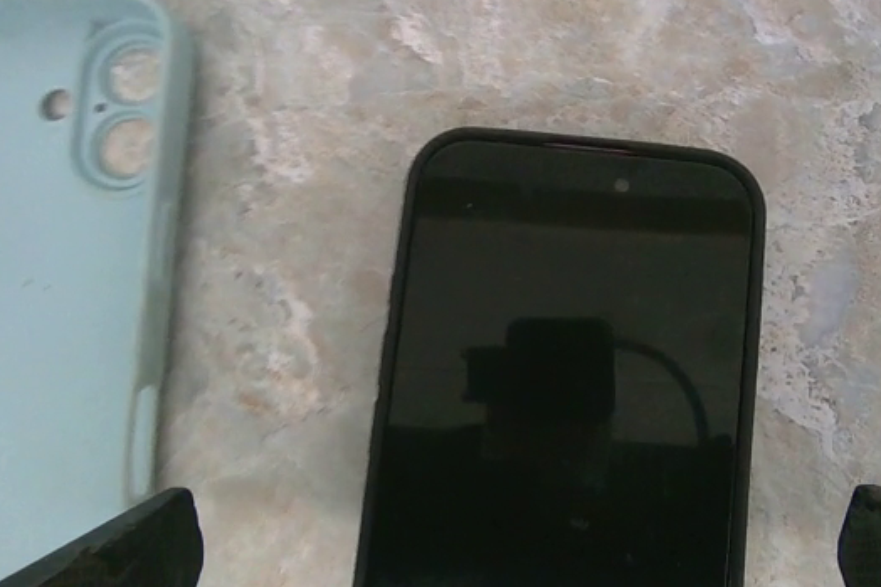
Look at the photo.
The case located at 58,269 is positioned to the gripper's left.
In the pointing direction, the distance still to close between the jaws and the case located at 58,269 is 6.2 cm.
To line the gripper up with the case located at 58,269 in its own frame, it must move 1.2 cm up.
